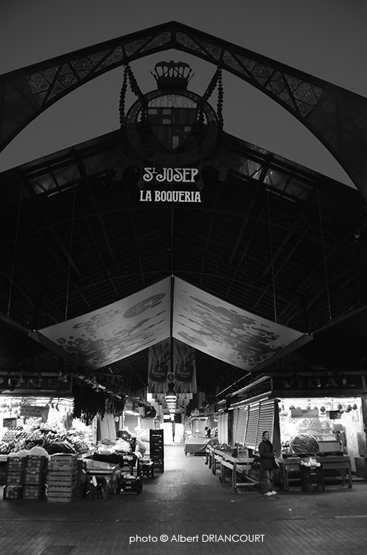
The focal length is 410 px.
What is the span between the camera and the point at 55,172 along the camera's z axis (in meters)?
9.46

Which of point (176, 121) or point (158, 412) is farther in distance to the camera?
point (158, 412)

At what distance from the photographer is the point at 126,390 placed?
26938mm

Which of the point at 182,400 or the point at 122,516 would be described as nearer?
the point at 122,516

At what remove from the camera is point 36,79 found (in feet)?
19.7

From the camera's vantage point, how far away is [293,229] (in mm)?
10406

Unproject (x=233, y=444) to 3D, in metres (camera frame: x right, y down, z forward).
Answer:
(2.37, 7.87, 19.25)

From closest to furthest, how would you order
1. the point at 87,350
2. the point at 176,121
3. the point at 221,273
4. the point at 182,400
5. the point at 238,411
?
the point at 176,121
the point at 87,350
the point at 221,273
the point at 238,411
the point at 182,400

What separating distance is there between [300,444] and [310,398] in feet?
4.63

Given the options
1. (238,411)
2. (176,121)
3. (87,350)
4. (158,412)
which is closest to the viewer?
(176,121)

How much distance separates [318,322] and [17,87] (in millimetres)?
12759

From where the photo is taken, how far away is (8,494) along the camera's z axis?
9.34m

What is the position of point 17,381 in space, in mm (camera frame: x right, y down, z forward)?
(-5313, 3337, 13031)

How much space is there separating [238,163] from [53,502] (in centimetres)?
875

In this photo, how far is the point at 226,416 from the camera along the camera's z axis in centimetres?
2261

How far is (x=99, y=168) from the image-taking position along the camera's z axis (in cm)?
998

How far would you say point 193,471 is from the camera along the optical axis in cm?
1597

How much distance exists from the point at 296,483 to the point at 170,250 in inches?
324

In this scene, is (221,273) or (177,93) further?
(221,273)

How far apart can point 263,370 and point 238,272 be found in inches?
140

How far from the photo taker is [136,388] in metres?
36.4

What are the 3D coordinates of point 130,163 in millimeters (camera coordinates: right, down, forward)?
(-996, -2129, 7648)

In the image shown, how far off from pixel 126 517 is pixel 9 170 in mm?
7328
